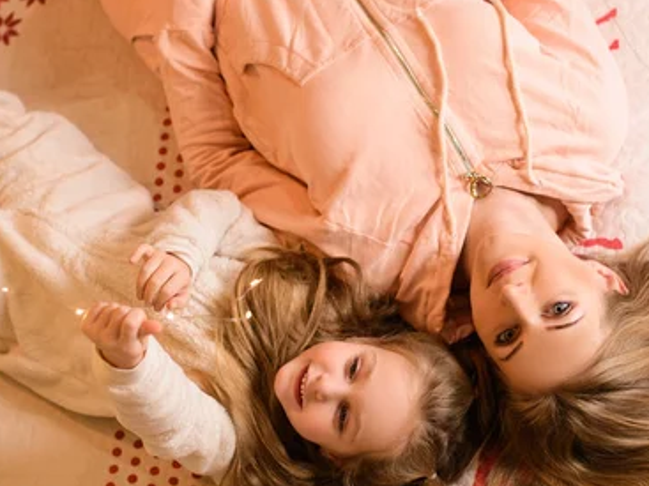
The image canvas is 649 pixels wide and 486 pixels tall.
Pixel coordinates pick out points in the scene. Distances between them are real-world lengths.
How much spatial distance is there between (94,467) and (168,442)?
0.20 metres

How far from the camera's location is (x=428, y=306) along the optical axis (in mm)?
1168

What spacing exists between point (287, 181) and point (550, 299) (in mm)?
379

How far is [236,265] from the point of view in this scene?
3.88 feet

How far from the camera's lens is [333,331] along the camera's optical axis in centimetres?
117

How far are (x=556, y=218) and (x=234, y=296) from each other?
0.40 meters

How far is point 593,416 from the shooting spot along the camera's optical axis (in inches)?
41.5

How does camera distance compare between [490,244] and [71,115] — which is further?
[71,115]

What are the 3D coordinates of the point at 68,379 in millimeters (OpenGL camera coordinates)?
(-312, -166, -1186)

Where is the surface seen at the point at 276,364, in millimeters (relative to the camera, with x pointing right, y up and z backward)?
(-57, -145, -1156)

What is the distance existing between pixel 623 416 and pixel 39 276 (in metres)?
0.69

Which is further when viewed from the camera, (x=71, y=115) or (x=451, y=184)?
(x=71, y=115)

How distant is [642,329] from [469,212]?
0.76 ft

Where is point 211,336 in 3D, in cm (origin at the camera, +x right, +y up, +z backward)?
(-13, -11, -116)

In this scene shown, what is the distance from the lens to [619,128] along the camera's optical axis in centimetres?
119

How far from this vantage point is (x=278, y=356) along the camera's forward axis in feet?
3.80

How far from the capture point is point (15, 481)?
120 cm

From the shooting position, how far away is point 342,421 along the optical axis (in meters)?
1.06

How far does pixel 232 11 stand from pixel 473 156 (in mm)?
353

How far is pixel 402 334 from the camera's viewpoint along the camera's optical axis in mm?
1165
